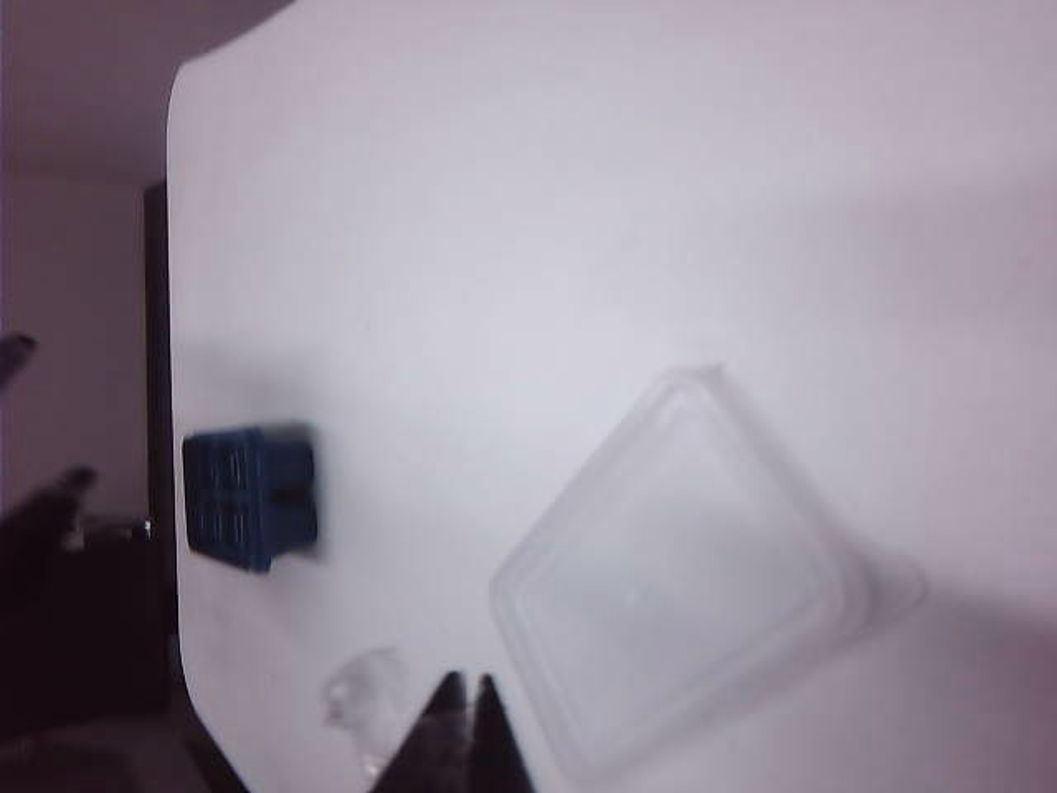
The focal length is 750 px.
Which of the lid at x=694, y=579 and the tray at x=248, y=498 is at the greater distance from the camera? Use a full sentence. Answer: For the lid at x=694, y=579 versus the tray at x=248, y=498, the deeper object is the tray.
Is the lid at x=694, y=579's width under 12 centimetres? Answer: yep
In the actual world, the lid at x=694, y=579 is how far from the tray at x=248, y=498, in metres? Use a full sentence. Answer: The direct distance between the lid at x=694, y=579 and the tray at x=248, y=498 works out to 0.237 metres.
